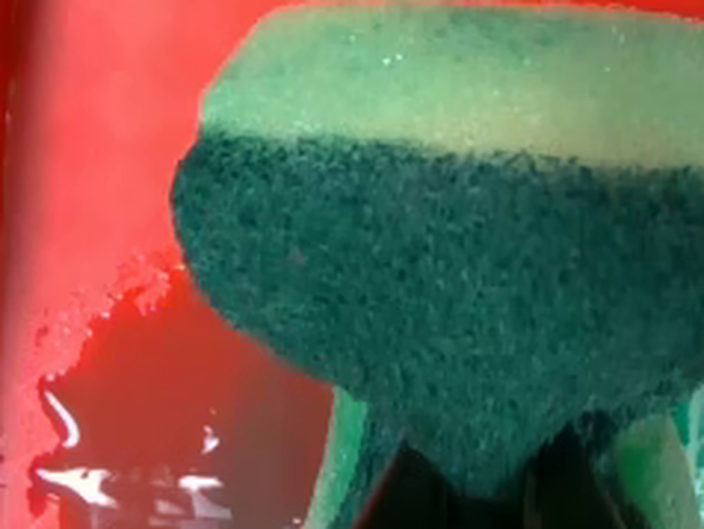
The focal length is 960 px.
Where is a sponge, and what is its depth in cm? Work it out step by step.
Position in the image: (504, 190)
Edge pixels: (493, 509), (522, 7)
Size in the image = √((522 − 493)² + (509 − 7)²) = 503 px
Real size ≈ 4.1 cm
Depth = focal length × real size ÷ size in the image = 960 × 4.1 ÷ 503 = 7.8 cm
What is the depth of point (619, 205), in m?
0.072
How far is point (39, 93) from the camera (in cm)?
18.2
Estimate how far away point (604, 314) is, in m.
0.074
